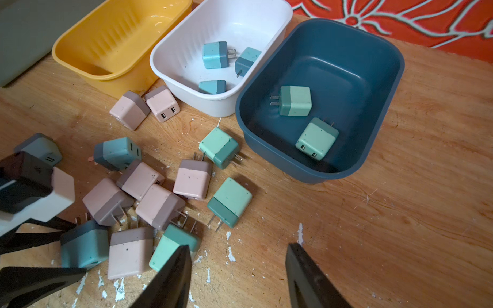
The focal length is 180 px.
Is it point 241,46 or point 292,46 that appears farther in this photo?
point 241,46

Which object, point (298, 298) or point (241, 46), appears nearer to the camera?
point (298, 298)

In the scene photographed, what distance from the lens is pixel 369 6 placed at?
37.5 cm

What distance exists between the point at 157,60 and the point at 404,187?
16.00 inches

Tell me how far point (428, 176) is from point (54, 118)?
0.607 m

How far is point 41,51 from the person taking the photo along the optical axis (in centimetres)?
35.5

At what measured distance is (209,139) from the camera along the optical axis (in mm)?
258

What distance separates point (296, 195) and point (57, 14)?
576 millimetres

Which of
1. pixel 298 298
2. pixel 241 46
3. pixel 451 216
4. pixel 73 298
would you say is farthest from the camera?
pixel 241 46

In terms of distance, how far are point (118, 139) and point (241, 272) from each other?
0.752ft

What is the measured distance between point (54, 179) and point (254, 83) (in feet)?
0.772

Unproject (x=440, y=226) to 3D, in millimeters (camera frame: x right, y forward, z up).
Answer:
(241, 239, -85)

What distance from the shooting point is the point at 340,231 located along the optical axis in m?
0.236

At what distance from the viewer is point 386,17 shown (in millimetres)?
377

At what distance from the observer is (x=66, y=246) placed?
20.3 centimetres

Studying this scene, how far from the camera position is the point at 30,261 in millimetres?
217

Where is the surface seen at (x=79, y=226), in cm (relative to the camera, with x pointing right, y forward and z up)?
(-20.2, 20.9, -8.2)

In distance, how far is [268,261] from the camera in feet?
0.729

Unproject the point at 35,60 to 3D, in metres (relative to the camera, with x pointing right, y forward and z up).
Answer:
(-0.447, 0.355, 0.185)

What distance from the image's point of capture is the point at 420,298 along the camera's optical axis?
21.0 cm

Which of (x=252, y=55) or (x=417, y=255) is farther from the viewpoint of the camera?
(x=252, y=55)

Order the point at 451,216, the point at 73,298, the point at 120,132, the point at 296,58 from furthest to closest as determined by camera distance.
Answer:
the point at 296,58 → the point at 120,132 → the point at 451,216 → the point at 73,298

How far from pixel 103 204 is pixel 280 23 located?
40.8 cm
